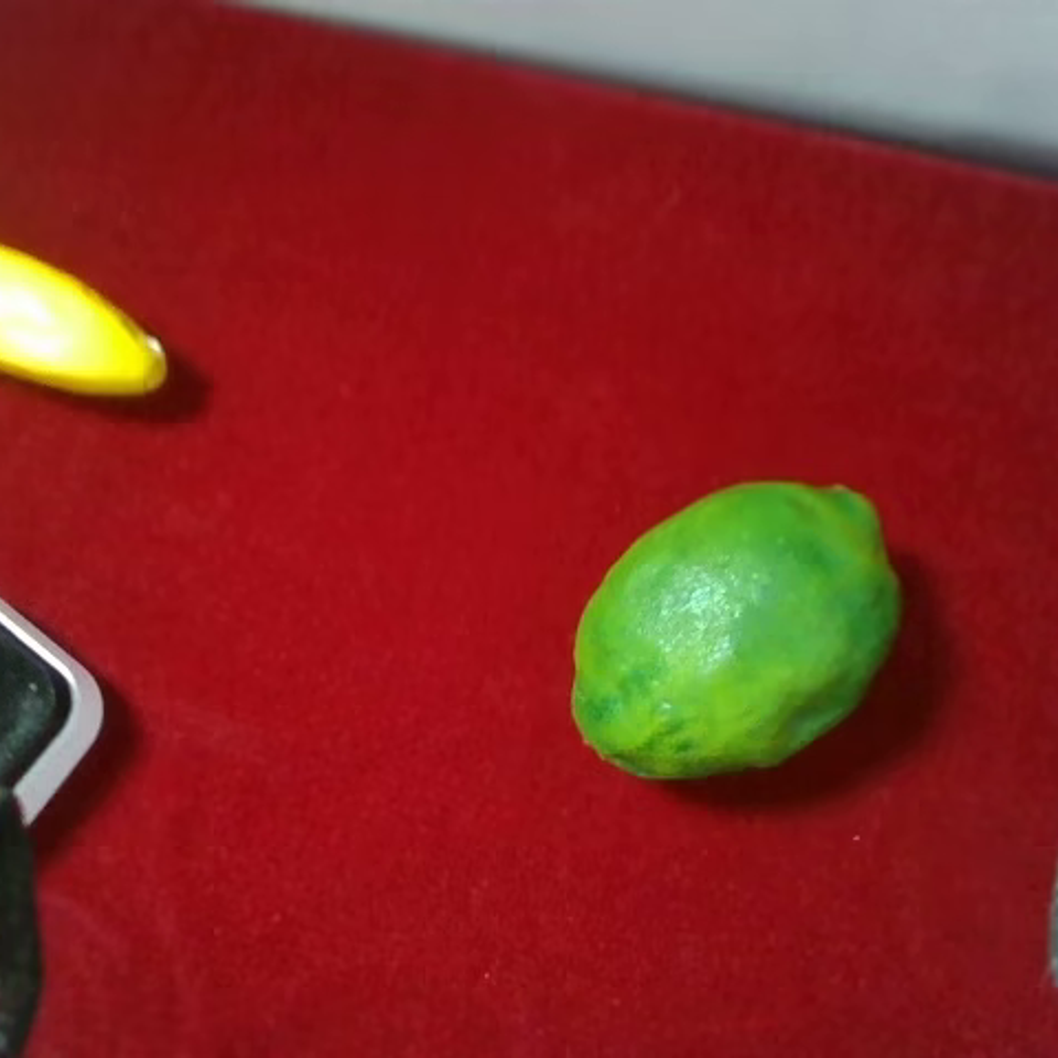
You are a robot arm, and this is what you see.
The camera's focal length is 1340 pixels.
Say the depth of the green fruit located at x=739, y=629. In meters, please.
Somewhere near 0.305m.
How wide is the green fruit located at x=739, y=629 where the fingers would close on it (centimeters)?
I'd say 7.4cm.
